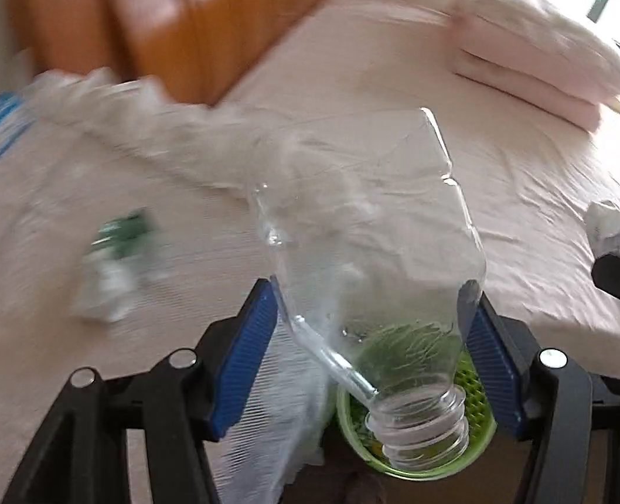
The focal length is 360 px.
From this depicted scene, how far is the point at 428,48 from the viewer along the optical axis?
111.4 cm

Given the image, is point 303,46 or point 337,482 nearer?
point 337,482

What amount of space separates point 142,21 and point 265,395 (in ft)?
2.00

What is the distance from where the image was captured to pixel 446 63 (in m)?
1.08

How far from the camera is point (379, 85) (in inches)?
37.42

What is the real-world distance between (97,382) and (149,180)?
29.4cm

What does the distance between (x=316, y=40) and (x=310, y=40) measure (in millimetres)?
26

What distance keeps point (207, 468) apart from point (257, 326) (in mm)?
53

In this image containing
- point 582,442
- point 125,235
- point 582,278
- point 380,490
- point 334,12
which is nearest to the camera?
point 582,442

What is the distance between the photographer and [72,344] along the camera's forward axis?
0.24 metres

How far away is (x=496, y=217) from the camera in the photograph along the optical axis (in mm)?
748

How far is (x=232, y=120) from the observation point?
0.35m

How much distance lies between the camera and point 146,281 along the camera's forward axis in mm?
278

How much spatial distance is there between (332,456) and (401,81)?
110.9cm

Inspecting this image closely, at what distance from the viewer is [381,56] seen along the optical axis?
1.04 metres

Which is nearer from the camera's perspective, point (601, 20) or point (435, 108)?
point (435, 108)

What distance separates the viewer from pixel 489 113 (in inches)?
37.70

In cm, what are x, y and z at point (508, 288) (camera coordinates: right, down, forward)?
(39.2, 8.4, 64.6)

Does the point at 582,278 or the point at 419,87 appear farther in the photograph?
the point at 419,87

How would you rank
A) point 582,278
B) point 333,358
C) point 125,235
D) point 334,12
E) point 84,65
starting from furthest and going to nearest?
point 334,12 > point 582,278 > point 84,65 > point 125,235 > point 333,358

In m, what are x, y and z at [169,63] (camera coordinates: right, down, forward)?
(-0.286, -0.347, 0.590)

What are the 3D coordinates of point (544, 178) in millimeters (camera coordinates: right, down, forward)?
(649, -191, 839)
